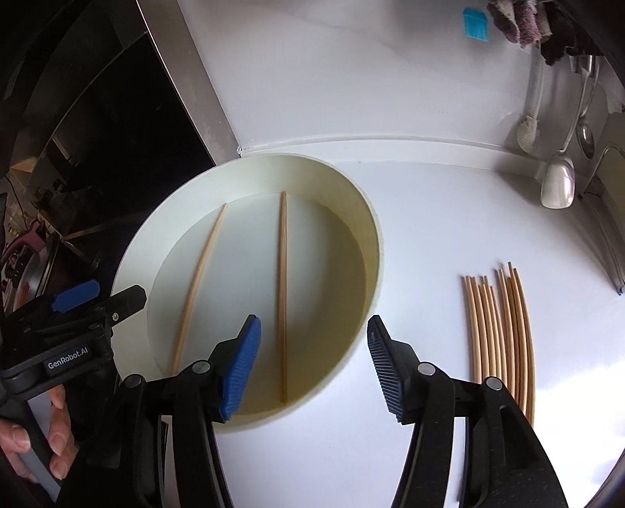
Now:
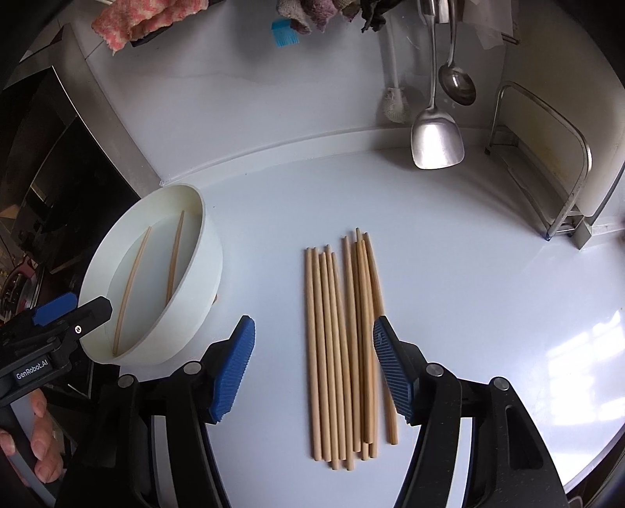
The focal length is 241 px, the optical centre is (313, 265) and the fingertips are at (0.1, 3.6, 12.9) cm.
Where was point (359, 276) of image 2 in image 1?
[516, 315]
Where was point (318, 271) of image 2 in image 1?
[480, 304]
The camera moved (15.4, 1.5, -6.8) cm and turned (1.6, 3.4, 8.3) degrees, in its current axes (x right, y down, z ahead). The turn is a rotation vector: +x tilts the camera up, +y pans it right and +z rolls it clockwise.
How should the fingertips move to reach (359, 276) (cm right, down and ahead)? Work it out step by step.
Match in image 1: (516, 315)
Lens distortion: too large to triangulate
Depth ~ 25.5 cm
Right of the camera = (x - centre x) * depth / focal length = (359 - 313) * 25.5 / 241 = 4.9 cm
Down from the camera = (y - centre y) * depth / focal length = (276 - 265) * 25.5 / 241 = 1.2 cm
Offset = (right, down, depth) - fingertips = (4.9, 1.2, 25.5) - (0.1, 3.6, 12.9) = (4.8, -2.4, 12.6) cm
Between the fingers? no
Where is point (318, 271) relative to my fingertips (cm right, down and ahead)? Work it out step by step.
Match in image 1: (480, 304)
Lens distortion: too large to triangulate
Depth ~ 27.3 cm
Right of the camera = (x - centre x) * depth / focal length = (318 - 313) * 27.3 / 241 = 0.6 cm
Down from the camera = (y - centre y) * depth / focal length = (271 - 265) * 27.3 / 241 = 0.7 cm
Offset = (right, down, depth) - fingertips = (0.6, 0.7, 27.3) - (0.1, 3.6, 12.9) = (0.5, -2.9, 14.4) cm
Between the fingers? no
